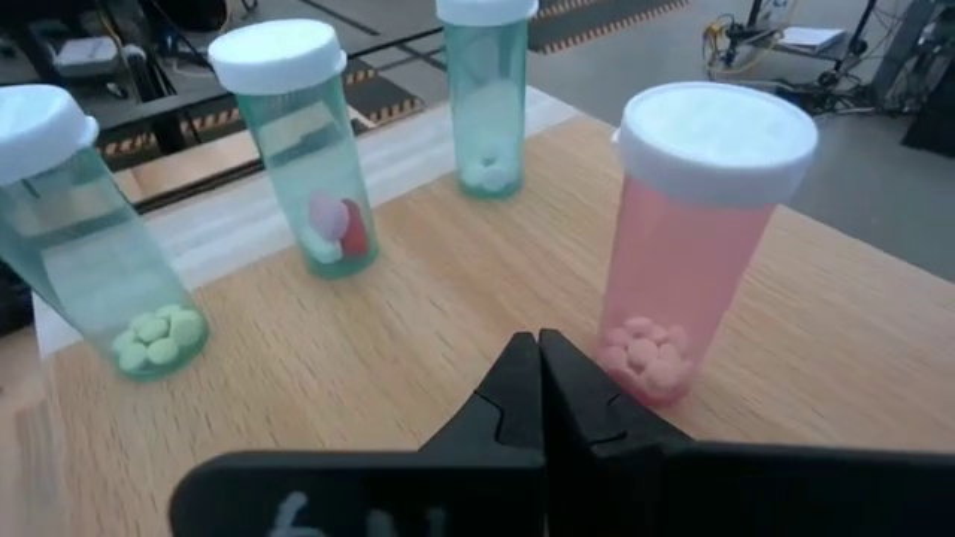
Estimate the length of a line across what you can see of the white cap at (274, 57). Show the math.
Physical span ≈ 2.5 cm
Opposite edges: (215, 72), (337, 42)
Span in pixels = √((337 - 215)² + (72 - 42)²) = 126 px
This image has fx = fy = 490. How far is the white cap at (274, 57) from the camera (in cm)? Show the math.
Distance from the camera = focal length × physical span / span in pixels = 490 × 2.5 / 126 = 9.7 cm
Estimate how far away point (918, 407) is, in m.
0.099
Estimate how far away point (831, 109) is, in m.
2.185
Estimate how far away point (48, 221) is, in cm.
8.5
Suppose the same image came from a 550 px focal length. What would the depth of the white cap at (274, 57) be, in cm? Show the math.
Distance from the camera = focal length × physical span / span in pixels = 550 × 2.5 / 126 = 10.9 cm
